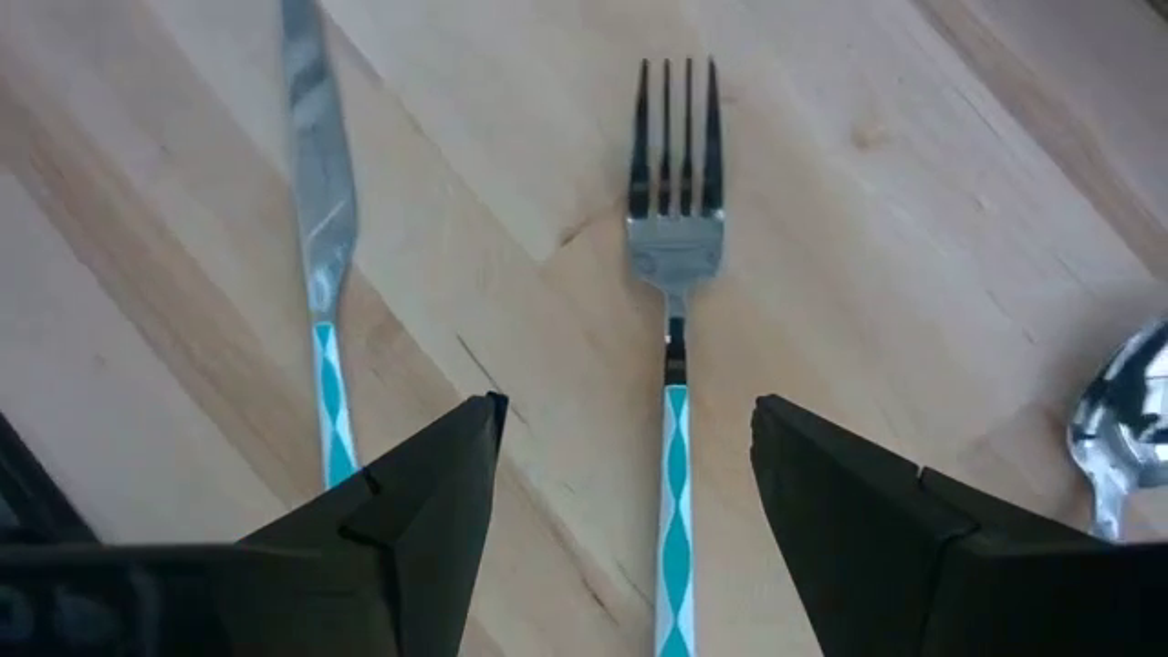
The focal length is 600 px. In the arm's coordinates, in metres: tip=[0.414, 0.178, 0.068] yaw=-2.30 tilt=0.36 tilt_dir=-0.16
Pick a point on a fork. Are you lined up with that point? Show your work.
Fork: at (672, 311)
Where the gripper would land: (665, 376)
Error right in the image ~ 0.002 m
Error up in the image ~ 0.020 m
Image right, in the arm's axes = (cos(yaw), sin(yaw)) = (cos(-2.30), sin(-2.30)) = (-0.666, -0.746)
Image up, in the arm's axes = (-sin(yaw), cos(yaw)) = (0.746, -0.666)
Move = error right * image right + error up * image up = 0.002 * (-0.666, -0.746) + 0.020 * (0.746, -0.666) = (0.014, -0.015) m
Target = tip + move = (0.414, 0.178) + (0.014, -0.015) = (0.428, 0.163) m
Length of the move = sqrt(0.014**2 + (-0.015)**2) = 0.021 m
Lined up (within 0.02 m)? 0.021 >= 0.02, so no
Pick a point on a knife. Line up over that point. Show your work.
Knife: at (322, 238)
Where the gripper would land: (665, 376)
Error right in the image ~ -0.111 m
Error up in the image ~ 0.043 m
Image right, in the arm's axes = (cos(yaw), sin(yaw)) = (cos(-2.30), sin(-2.30)) = (-0.666, -0.746)
Image up, in the arm's axes = (-sin(yaw), cos(yaw)) = (0.746, -0.666)
Move = error right * image right + error up * image up = -0.111 * (-0.666, -0.746) + 0.043 * (0.746, -0.666) = (0.106, 0.054) m
Target = tip + move = (0.414, 0.178) + (0.106, 0.054) = (0.520, 0.232) m
Length of the move = sqrt(0.106**2 + 0.054**2) = 0.119 m
Lined up already (within 0.02 m)? 0.119 >= 0.02, so no
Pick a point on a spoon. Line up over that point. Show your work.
Spoon: at (1123, 411)
Where the gripper would land: (665, 376)
Error right in the image ~ 0.122 m
Error up in the image ~ -0.005 m
Image right, in the arm's axes = (cos(yaw), sin(yaw)) = (cos(-2.30), sin(-2.30)) = (-0.666, -0.746)
Image up, in the arm's axes = (-sin(yaw), cos(yaw)) = (0.746, -0.666)
Move = error right * image right + error up * image up = 0.122 * (-0.666, -0.746) + (-0.005) * (0.746, -0.666) = (-0.085, -0.088) m
Target = tip + move = (0.414, 0.178) + (-0.085, -0.088) = (0.329, 0.090) m
Length of the move = sqrt((-0.085)**2 + (-0.088)**2) = 0.122 m
Lined up already (within 0.02 m)? 0.122 >= 0.02, so no
